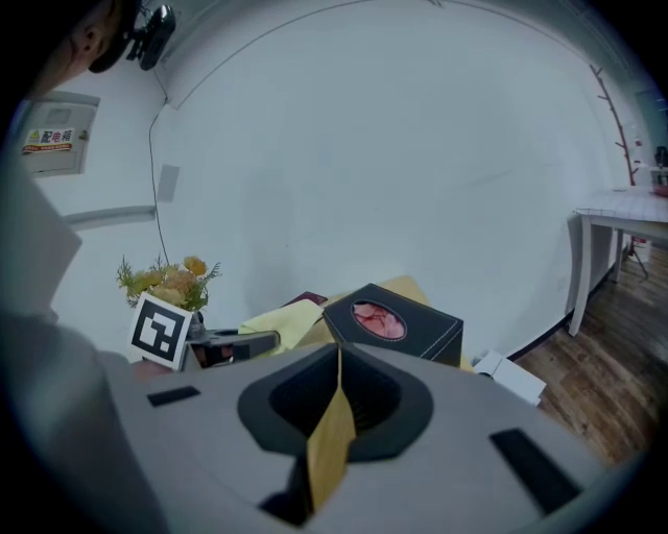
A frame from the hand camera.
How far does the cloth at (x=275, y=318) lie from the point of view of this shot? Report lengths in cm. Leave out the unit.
23
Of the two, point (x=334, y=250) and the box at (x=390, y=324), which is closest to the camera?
box at (x=390, y=324)
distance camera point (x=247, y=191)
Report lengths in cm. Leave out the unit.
52
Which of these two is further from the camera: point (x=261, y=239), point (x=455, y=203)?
point (x=261, y=239)
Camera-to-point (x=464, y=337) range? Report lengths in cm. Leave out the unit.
52
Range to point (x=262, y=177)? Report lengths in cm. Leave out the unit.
50
